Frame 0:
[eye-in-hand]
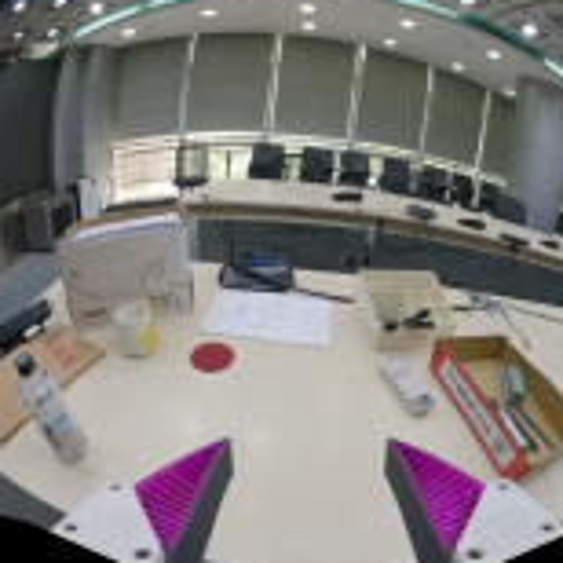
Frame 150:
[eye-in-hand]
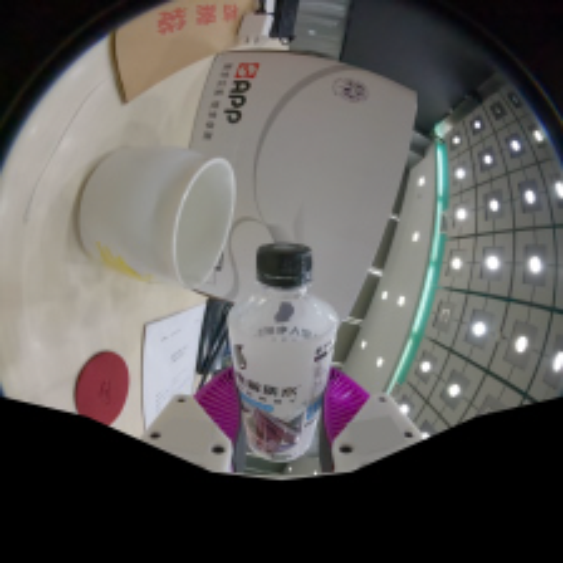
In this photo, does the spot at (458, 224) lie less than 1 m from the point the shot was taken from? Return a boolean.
False
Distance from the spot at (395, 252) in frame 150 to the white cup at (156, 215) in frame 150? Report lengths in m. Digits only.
5.11
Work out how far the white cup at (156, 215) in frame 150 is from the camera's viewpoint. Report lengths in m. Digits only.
0.08
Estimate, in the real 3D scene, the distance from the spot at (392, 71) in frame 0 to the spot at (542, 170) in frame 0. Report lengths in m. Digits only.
2.99
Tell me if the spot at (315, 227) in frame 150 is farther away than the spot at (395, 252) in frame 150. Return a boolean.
False
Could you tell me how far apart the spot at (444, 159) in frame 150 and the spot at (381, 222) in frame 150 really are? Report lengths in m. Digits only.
4.35
